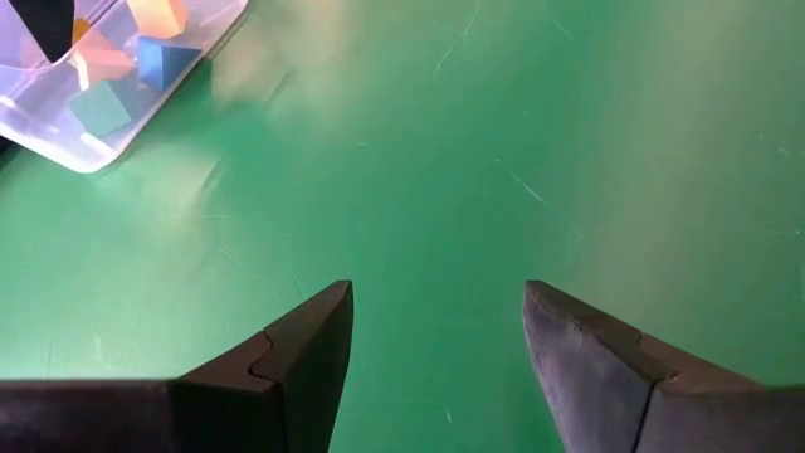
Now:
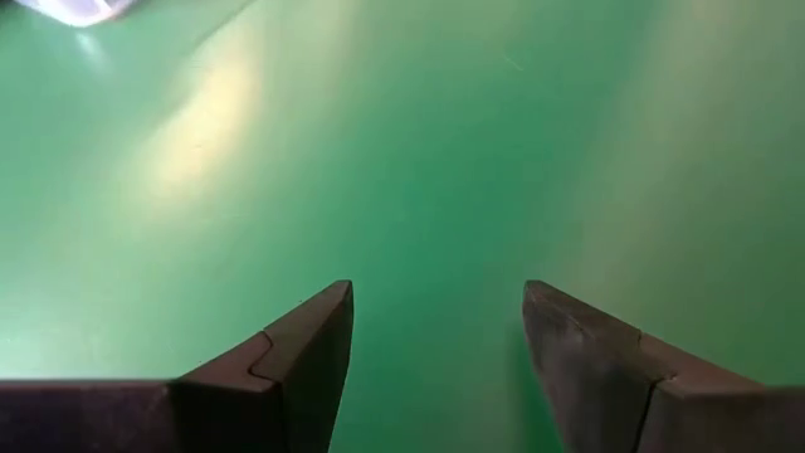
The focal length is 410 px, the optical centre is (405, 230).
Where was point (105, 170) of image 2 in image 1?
[140, 355]
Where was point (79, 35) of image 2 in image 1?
[93, 182]
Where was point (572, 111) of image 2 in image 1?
[621, 249]
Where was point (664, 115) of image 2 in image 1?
[731, 246]
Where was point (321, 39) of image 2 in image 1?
[331, 168]
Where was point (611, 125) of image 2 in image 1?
[670, 265]
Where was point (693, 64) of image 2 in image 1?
[756, 169]
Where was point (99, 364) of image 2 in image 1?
out of view
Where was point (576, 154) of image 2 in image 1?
[634, 310]
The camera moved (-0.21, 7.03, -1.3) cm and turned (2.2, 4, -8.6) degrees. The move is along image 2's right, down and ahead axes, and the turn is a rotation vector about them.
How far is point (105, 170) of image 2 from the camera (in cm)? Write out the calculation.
In image 1: (140, 355)
Lens distortion: small
With the camera's turn undone = (140, 355) rotated by (-2.2, -4, 8.6) degrees = (76, 333)
Parallax in y = 333 − 170 = 163 px
Pixels from centre = 333 − 230 = 103 px
Depth = (focal length × move down − pixels from centre × move ahead) / parallax = (410 × 7.03 − 103 × (-1.3)) / 163 = (2882.3 − (-133.9)) / 163 = 3016.2 / 163 = 18.5 cm
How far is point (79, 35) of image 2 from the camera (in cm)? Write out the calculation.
In image 1: (93, 182)
Lens distortion: small
With the camera's turn undone = (93, 182) rotated by (-2.2, -4, 8.6) degrees = (58, 145)
Parallax in y = 145 − 35 = 110 px
Pixels from centre = 145 − 230 = -85 px
Depth = (focal length × move down − pixels from centre × move ahead) / parallax = (410 × 7.03 − (-85) × (-1.3)) / 110 = (2882.3 − 110.5) / 110 = 2771.8 / 110 = 25.2 cm
